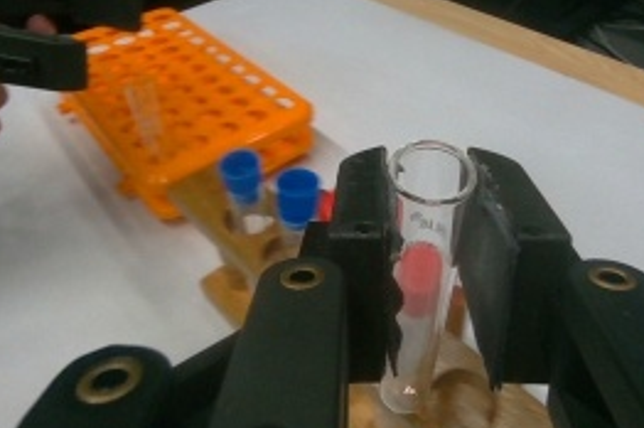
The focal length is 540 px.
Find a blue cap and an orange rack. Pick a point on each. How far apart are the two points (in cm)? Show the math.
Blue cap: pixel (298, 180), depth ≈ 19.4 cm
Orange rack: pixel (180, 102), depth ≈ 38.8 cm
Gap in the image plane ≈ 12.4 cm
Depth gap = 38.8 - 19.4 = 19.4 cm
Distance = √(gap in the image plane² + depth gap²) = √(12.4² + 19.4²) = 23.0 cm
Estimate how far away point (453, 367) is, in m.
0.178
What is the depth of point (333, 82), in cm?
48.9
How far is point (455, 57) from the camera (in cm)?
52.1
